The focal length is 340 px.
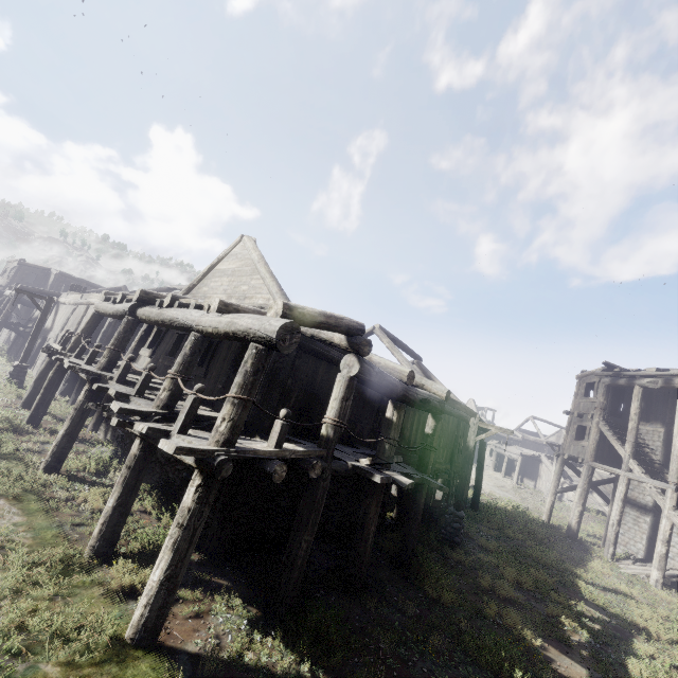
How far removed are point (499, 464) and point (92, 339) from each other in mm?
39375

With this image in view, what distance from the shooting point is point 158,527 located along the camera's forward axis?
7.98 m

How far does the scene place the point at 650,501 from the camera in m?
18.1

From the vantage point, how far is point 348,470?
23.7ft

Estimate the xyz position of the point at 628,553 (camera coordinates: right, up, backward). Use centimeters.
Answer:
(1484, -1099, -1736)

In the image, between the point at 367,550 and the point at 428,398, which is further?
the point at 428,398

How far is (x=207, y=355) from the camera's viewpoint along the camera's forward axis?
11750 millimetres

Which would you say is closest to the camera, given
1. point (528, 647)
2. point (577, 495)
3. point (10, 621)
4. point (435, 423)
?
point (10, 621)

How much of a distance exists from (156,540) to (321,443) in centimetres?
370

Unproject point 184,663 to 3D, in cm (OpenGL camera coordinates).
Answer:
(-215, -453, -473)

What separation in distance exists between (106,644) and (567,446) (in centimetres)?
2529

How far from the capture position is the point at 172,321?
8375mm

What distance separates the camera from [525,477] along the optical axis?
35094 mm

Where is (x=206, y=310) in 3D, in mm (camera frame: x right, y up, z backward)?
(-3093, 653, -7887)

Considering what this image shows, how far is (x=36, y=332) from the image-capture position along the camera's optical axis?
675 inches

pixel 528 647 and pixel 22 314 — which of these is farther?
pixel 22 314

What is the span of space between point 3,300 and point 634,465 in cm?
4293

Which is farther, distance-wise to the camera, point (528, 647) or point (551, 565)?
point (551, 565)

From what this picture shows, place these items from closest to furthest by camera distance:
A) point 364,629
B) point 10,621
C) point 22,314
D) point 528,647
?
point 10,621, point 364,629, point 528,647, point 22,314

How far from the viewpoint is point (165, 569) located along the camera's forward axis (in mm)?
4766

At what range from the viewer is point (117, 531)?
6.45 metres

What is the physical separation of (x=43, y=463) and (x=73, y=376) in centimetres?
1104

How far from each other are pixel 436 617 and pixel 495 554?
642 centimetres
